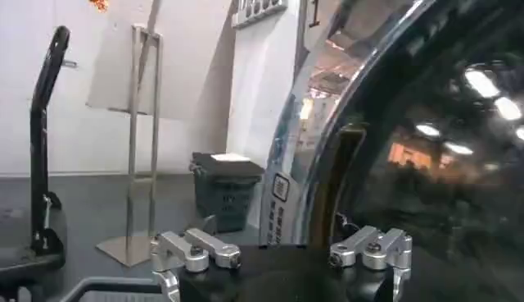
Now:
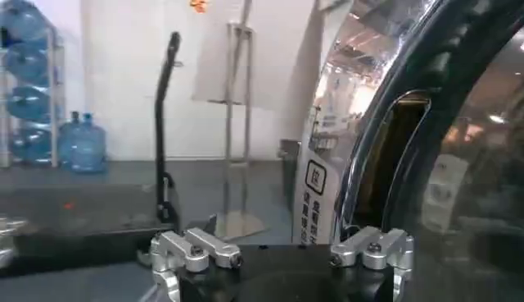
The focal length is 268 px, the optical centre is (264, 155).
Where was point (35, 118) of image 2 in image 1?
out of view
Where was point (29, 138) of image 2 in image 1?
out of view
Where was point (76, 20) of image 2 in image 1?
out of view
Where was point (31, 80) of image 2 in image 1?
out of view
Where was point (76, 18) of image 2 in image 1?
out of view
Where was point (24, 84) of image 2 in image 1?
out of view
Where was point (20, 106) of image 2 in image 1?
out of view
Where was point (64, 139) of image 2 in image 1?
out of view
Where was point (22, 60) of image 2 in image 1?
out of view
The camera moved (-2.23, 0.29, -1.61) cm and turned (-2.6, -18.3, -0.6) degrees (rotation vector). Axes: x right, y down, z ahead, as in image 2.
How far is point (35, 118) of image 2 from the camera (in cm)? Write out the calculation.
Same point in image 1: out of view, so can't triangulate
Depth by eye ≈ 176.6 cm
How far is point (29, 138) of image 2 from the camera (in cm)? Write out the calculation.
Same point in image 1: out of view, so can't triangulate
Depth by eye ≈ 177.7 cm
